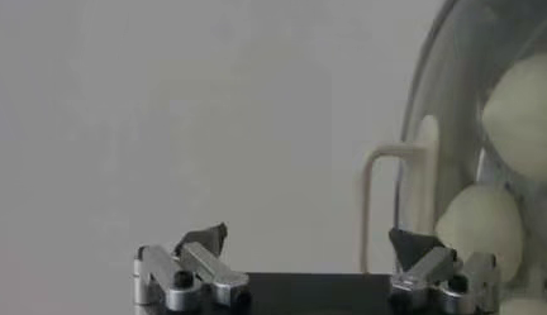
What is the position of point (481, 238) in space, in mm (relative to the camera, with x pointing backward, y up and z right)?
(-286, -56, 145)

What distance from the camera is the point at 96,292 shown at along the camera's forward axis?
1.921 feet

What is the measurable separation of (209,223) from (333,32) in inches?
11.86

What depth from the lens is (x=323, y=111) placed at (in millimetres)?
551

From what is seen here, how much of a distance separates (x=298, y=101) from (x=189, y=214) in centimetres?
20.9

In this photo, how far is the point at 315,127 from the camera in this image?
55.6cm

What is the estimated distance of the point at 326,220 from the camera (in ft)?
1.85

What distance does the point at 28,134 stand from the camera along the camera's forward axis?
1.795 feet

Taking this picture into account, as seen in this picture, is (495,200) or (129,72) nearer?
(495,200)

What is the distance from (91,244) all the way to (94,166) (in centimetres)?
10.6

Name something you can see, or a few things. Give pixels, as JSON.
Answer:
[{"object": "handle", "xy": [424, 171]}]

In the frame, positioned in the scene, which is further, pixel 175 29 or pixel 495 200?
pixel 175 29

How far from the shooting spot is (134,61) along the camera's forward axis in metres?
0.54

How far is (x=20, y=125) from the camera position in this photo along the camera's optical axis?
1.793 feet

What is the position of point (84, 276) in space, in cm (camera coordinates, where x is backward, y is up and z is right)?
(-57.9, -15.9, -25.3)

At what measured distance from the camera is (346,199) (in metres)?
0.56

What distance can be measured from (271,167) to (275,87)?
0.349ft

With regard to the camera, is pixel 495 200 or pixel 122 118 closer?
pixel 495 200
